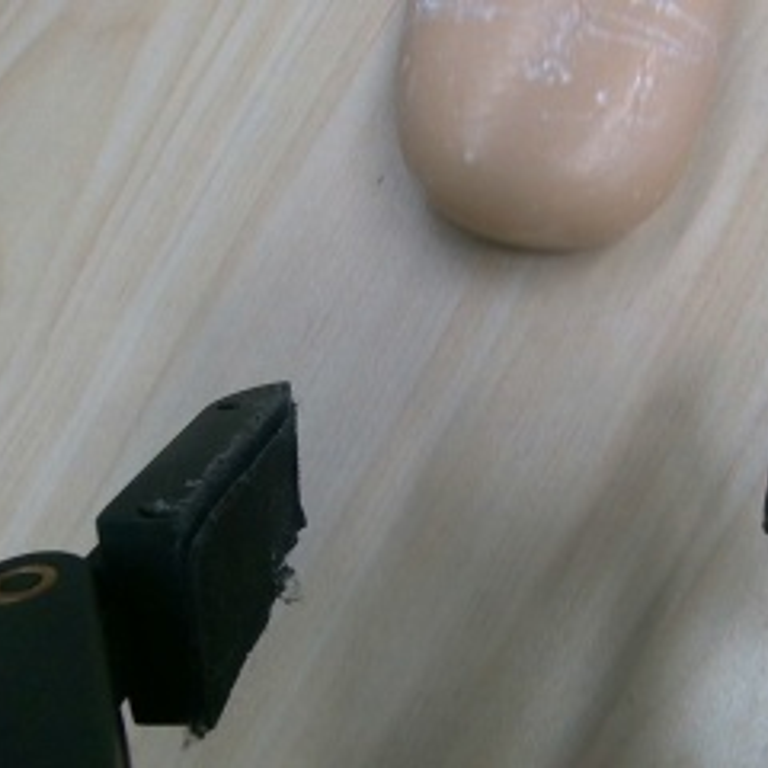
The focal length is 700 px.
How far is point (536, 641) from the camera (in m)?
0.128
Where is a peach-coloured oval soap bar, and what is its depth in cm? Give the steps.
Location: (555, 88)
Edges: (401, 124), (699, 124)
Span in the image = 699 − 401 = 298 px
True span ≈ 5.2 cm
Depth = focal length × true span ÷ span in the image = 700 × 5.2 ÷ 298 = 12.2 cm
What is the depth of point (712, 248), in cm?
13.5
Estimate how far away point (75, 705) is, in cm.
5.1
